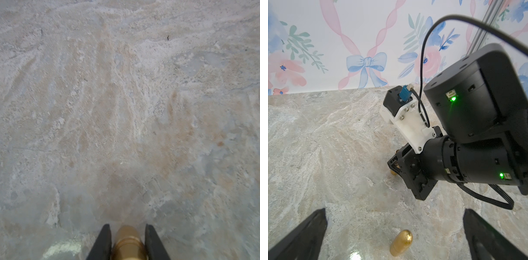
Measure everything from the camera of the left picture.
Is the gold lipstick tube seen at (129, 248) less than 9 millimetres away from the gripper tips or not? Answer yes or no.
no
